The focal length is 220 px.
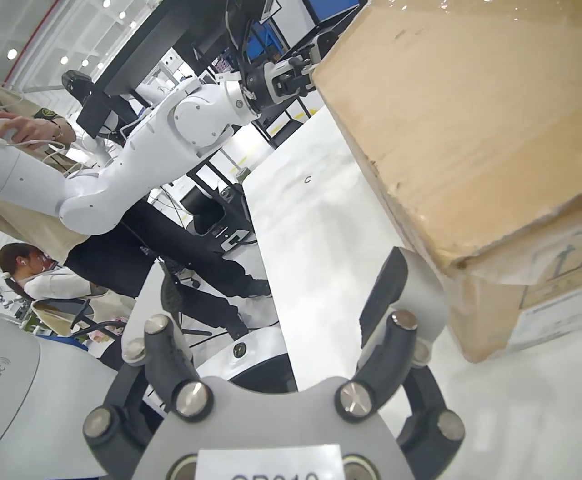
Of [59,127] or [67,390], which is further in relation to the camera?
[59,127]

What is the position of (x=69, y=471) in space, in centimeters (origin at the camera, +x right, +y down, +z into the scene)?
(-22.8, 24.2, 20.3)

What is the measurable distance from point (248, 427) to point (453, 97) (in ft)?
0.508

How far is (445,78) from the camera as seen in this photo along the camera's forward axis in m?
0.106

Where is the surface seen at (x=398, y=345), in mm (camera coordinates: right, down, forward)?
(36, 33, 69)

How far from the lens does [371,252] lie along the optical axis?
0.271 m

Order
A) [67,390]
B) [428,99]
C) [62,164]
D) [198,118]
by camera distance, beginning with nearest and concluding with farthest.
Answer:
[428,99]
[67,390]
[198,118]
[62,164]

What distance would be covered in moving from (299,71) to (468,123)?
11.20 inches

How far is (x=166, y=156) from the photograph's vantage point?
0.399 meters

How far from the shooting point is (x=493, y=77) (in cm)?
8.7

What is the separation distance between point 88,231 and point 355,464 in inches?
25.73

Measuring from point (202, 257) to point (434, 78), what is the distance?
88.5 centimetres

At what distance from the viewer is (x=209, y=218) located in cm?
128.6

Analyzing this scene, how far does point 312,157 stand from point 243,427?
51.3cm

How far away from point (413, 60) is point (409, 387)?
180 millimetres

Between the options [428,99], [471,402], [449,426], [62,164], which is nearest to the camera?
[449,426]

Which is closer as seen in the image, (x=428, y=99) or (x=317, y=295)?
(x=428, y=99)

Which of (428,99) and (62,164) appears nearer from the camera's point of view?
(428,99)

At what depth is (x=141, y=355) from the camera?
7.7 centimetres

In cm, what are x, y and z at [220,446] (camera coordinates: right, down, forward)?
(-1.5, 4.8, 5.1)

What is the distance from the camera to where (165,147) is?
0.386 meters

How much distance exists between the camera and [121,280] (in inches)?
28.06

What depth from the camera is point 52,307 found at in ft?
3.171
